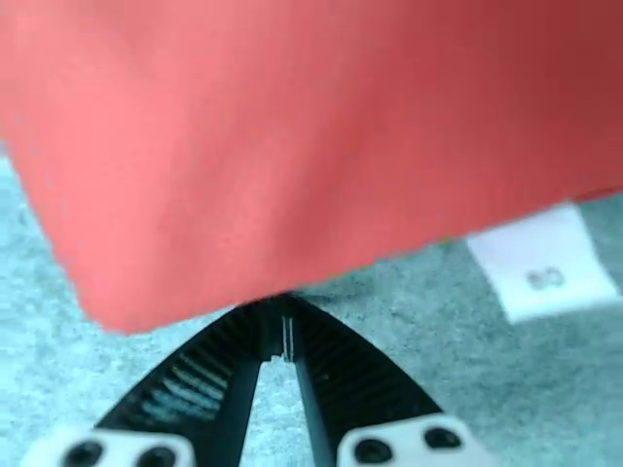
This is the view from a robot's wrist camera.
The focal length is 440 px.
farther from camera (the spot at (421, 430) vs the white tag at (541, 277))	white tag at (541, 277)
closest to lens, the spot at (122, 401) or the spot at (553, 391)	spot at (122, 401)
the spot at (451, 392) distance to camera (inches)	5.7
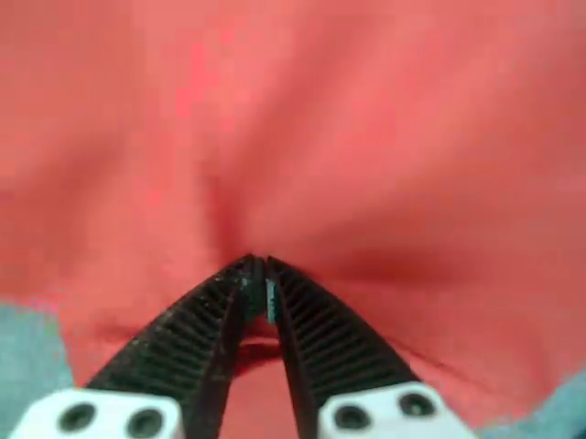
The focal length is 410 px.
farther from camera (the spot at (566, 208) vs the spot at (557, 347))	spot at (557, 347)
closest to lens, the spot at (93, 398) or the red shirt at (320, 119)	spot at (93, 398)
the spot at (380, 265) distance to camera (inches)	5.1
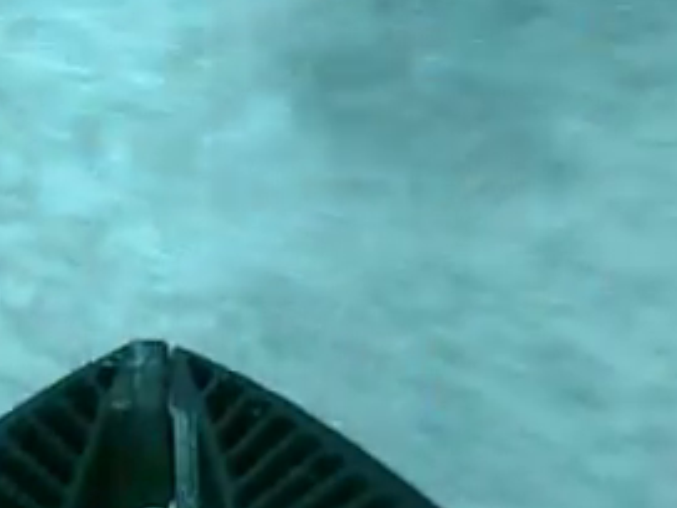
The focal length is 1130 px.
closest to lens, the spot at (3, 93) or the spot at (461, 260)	spot at (3, 93)
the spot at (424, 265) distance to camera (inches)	6.4
